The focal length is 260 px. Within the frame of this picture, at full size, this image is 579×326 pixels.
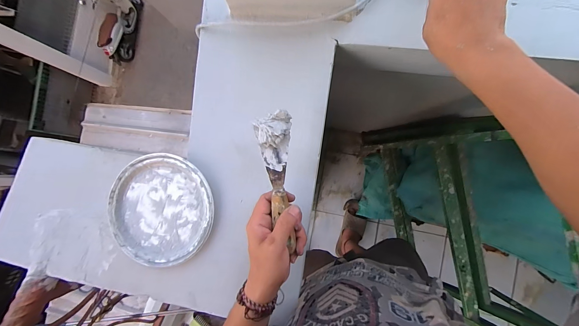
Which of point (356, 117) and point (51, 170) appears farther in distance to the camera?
point (356, 117)

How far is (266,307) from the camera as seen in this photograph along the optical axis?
0.329 meters

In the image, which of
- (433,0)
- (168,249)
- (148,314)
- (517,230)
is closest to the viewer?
(433,0)

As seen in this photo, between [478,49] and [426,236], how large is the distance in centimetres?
116.5

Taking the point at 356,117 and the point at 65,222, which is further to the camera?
the point at 356,117

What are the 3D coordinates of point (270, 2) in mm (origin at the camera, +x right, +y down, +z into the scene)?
(-29, -242, 399)

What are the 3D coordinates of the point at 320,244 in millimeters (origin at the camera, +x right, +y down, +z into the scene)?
(148, 392, 1267)

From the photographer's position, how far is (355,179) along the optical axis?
1.270 metres

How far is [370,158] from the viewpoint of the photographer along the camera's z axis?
3.731ft

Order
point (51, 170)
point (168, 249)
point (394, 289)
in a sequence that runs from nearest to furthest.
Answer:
point (394, 289)
point (168, 249)
point (51, 170)

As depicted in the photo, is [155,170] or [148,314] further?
[148,314]

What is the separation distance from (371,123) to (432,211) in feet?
1.606

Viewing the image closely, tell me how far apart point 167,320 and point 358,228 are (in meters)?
1.048

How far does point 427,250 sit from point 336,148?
0.639 metres

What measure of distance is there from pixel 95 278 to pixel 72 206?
0.130 metres

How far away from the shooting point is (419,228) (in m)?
1.254

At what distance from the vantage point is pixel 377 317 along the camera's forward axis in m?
0.293

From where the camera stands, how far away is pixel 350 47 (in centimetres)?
40.3

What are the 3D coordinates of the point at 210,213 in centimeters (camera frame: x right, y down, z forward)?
(-12.3, 7.8, 41.2)

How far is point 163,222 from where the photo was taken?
1.407 feet

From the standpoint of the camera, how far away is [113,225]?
435 millimetres

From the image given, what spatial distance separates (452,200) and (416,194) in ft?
0.524

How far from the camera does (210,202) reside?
41.2 centimetres
